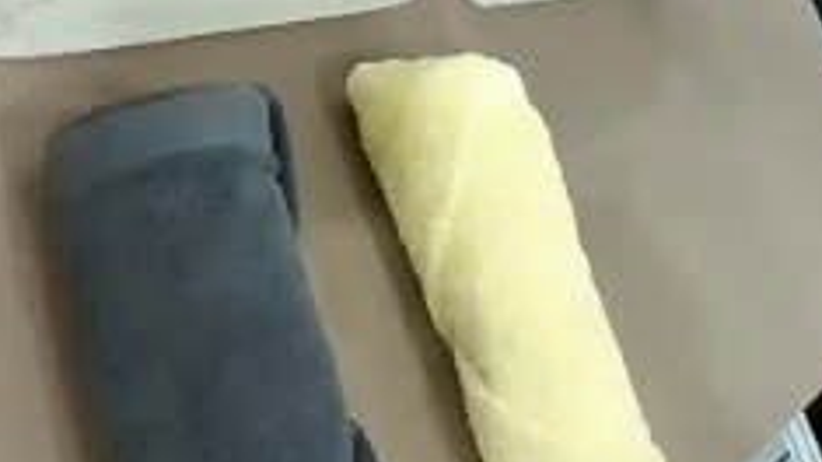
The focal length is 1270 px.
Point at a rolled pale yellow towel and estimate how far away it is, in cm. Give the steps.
Position in the image: (501, 281)
Edge pixels: (429, 312), (587, 253)
Span in the image = √((587 - 429)² + (312 - 253)²) = 169 px
Actual span ≈ 7.5 cm
Depth = focal length · actual span / span in the image = 1270 · 7.5 / 169 = 56.4 cm
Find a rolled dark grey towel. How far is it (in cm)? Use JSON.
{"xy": [222, 404], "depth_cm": 38.7}
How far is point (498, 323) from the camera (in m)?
0.54
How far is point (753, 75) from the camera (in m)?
0.98
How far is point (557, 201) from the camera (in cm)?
56.7
